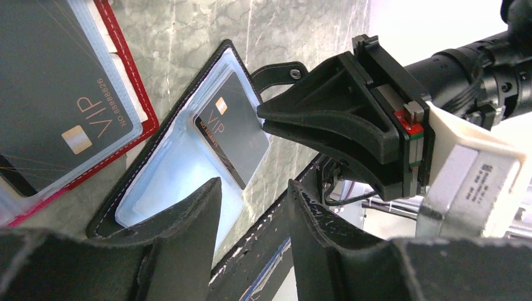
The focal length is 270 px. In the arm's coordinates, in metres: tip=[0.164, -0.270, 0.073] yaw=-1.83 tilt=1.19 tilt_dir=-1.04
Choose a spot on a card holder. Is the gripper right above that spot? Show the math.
Card holder: pixel (104, 226)
Spot straight below the gripper: (254, 183)
Gap right in the picture ~ -0.051 m
Gap up in the picture ~ -0.019 m
Picture right, in the arm's axes = (cos(yaw), sin(yaw)) = (cos(-1.83), sin(-1.83)) = (-0.256, -0.967)
Picture up, in the arm's axes = (-sin(yaw), cos(yaw)) = (0.967, -0.256)
Move = gap right * picture right + gap up * picture up = -0.051 * (-0.256, -0.967) + (-0.019) * (0.967, -0.256) = (-0.005, 0.054) m
Goal = tip + move = (0.164, -0.270) + (-0.005, 0.054) = (0.159, -0.216) m
Length of the move = sqrt((-0.005)**2 + 0.054**2) = 0.054 m
Lined up (within 0.02 m)? 0.054 >= 0.02, so no
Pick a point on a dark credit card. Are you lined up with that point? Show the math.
Dark credit card: pixel (226, 121)
Spot straight below the gripper: (254, 183)
Gap right in the picture ~ 0.038 m (as if seen from straight overhead; perspective puts the point's pixel left of the landing spot)
Gap up in the picture ~ 0.031 m
Picture right, in the arm's axes = (cos(yaw), sin(yaw)) = (cos(-1.83), sin(-1.83)) = (-0.256, -0.967)
Picture up, in the arm's axes = (-sin(yaw), cos(yaw)) = (0.967, -0.256)
Move = gap right * picture right + gap up * picture up = 0.038 * (-0.256, -0.967) + 0.031 * (0.967, -0.256) = (0.020, -0.045) m
Goal = tip + move = (0.164, -0.270) + (0.020, -0.045) = (0.184, -0.315) m
Length of the move = sqrt(0.020**2 + (-0.045)**2) = 0.049 m
Lined up (within 0.02 m)? 0.049 >= 0.02, so no
